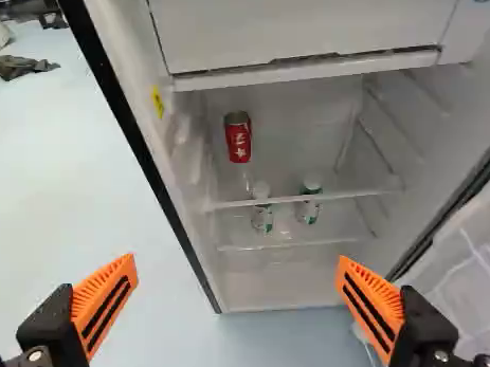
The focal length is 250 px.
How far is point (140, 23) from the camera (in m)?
0.254
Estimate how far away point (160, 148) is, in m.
0.304
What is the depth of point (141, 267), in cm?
85.8
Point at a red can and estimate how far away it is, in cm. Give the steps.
Location: (239, 138)
Endpoints: (237, 111), (237, 163)
Span in the image = 163 − 111 = 52 px
Physical span ≈ 11.1 cm
Distance = focal length × physical span ÷ span in the image = 250 × 11.1 ÷ 52 = 53.4 cm
